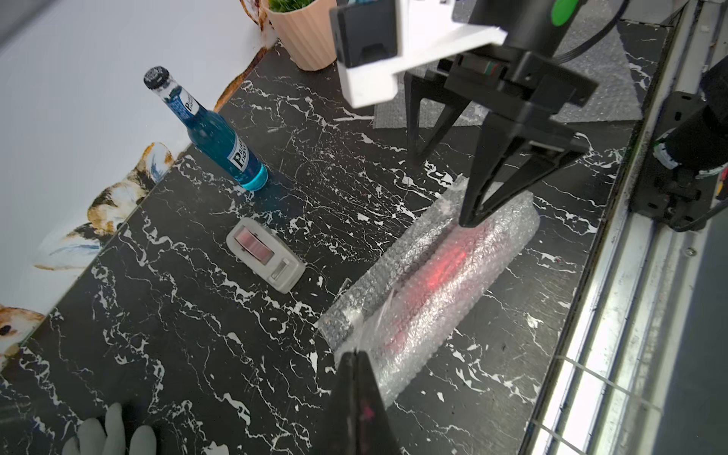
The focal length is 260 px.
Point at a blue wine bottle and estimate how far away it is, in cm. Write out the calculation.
Location: (213, 136)
Edges: (192, 142), (219, 114)
Size in the image = √((219 − 192)² + (142 − 114)²) = 39 px
True size ≈ 5.0 cm
Distance = focal length × true size / size in the image = 260 × 5.0 / 39 = 33.3 cm
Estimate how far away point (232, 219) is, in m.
0.453
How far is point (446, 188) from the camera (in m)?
0.397
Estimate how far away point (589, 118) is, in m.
0.391
